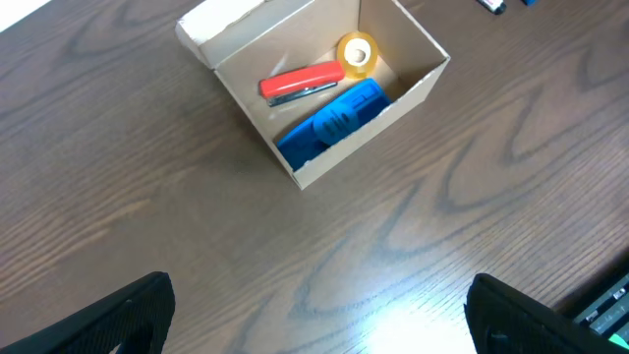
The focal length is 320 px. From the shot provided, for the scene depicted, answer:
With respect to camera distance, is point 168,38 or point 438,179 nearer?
point 438,179

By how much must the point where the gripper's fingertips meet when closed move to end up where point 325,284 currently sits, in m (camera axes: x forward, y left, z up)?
(0.268, -0.011, -0.088)

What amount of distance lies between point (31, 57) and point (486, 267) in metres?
0.66

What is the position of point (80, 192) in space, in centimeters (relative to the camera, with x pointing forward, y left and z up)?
(40.4, 30.3, -1.9)

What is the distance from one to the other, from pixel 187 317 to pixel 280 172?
0.20 meters

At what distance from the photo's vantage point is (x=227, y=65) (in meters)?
0.32

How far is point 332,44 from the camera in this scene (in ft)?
1.35

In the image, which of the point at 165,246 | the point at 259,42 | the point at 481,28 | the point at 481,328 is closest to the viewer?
the point at 481,328

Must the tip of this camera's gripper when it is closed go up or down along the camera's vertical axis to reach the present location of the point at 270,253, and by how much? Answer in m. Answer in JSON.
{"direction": "down", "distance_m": 0.055}

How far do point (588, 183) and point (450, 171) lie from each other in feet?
0.52

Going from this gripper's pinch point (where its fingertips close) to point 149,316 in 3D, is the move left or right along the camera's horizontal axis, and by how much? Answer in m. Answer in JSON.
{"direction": "left", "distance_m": 0.043}

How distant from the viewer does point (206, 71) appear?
0.43 metres

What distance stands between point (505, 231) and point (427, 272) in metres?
0.10

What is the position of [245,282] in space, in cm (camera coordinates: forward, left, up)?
(36.9, 8.3, -12.2)

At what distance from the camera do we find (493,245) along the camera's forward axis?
36.0 cm

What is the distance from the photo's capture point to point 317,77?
377 mm

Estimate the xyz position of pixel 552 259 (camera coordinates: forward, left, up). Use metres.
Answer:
(0.354, -0.264, -0.091)

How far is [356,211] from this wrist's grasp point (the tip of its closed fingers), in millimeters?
286

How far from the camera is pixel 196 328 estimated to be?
36.2 centimetres

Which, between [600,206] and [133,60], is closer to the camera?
[600,206]

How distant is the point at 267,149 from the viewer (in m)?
0.40

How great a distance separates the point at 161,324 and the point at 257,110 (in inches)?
13.59

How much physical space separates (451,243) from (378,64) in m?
0.24

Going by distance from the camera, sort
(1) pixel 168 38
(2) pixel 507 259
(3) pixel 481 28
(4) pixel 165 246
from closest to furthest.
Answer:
(2) pixel 507 259, (4) pixel 165 246, (3) pixel 481 28, (1) pixel 168 38

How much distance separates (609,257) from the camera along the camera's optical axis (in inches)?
13.80

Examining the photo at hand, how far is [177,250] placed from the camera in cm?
38.1
